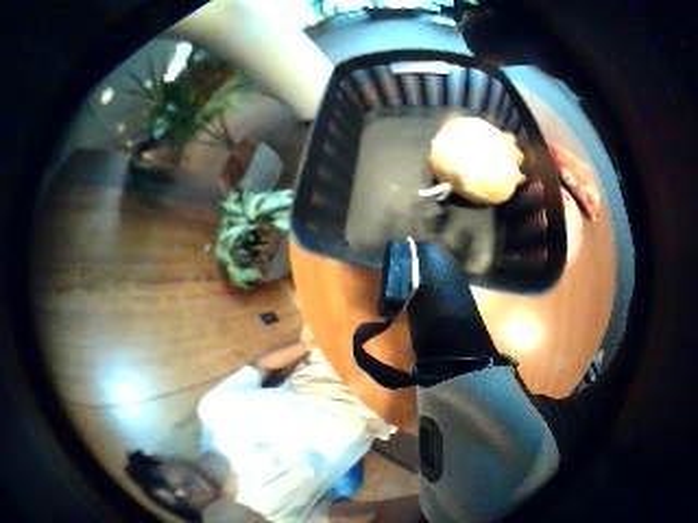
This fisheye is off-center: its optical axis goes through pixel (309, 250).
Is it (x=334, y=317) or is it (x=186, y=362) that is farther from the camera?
(x=186, y=362)

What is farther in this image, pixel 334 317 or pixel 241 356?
pixel 241 356

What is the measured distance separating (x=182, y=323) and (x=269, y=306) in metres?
0.592

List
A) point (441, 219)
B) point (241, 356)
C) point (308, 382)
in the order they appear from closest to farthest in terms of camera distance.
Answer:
point (441, 219)
point (308, 382)
point (241, 356)

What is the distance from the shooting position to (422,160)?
10.86 inches

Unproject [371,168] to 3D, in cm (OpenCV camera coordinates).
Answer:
(13.4, -17.6, 33.1)

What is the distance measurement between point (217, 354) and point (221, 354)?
21mm

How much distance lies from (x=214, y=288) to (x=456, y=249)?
3.887ft

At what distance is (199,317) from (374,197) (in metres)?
0.965

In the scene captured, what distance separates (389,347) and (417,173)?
0.332m

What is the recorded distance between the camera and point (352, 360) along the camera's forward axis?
0.947 ft

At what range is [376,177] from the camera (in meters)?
0.323

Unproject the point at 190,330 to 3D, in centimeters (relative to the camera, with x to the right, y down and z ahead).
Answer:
(-58.7, 39.6, 67.2)

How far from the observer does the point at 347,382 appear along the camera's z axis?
0.284 meters

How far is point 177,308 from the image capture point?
2.358 feet

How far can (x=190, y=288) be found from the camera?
87.8 cm

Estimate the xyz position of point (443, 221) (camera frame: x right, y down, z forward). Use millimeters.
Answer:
(232, -51, 242)

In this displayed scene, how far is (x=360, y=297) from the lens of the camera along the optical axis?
0.302 metres

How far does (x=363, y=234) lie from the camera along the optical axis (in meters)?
0.320

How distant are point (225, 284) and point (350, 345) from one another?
1.029 meters

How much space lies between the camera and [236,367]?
65.1cm

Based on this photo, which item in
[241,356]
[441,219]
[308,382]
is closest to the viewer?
[441,219]
